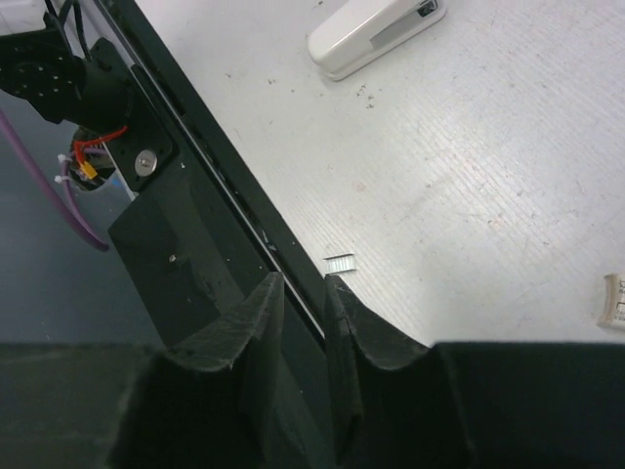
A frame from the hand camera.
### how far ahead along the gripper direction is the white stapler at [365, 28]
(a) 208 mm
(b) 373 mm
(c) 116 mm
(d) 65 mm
(a)

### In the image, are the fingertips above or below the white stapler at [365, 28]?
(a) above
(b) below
(b)

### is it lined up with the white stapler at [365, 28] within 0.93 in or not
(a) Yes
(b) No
(b)

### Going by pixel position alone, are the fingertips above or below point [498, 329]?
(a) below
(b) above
(b)

